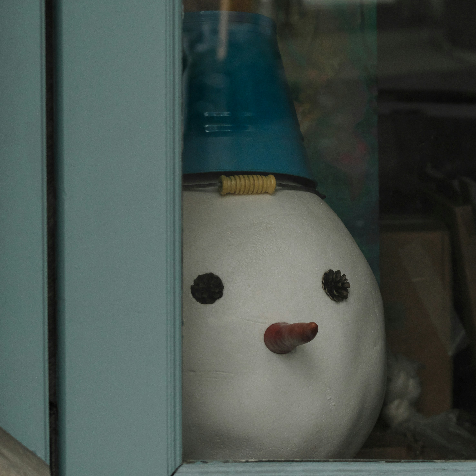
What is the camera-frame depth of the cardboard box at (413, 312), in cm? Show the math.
Edges: (424, 221), (426, 416)
Physical span across the view ≈ 24.3 cm
Span in the image = √((426 - 424)² + (416 - 221)²) = 195 px
Focal length ≈ 3300 px
Depth = focal length × physical span / span in the image = 3300 × 24.3 / 195 = 411.2 cm
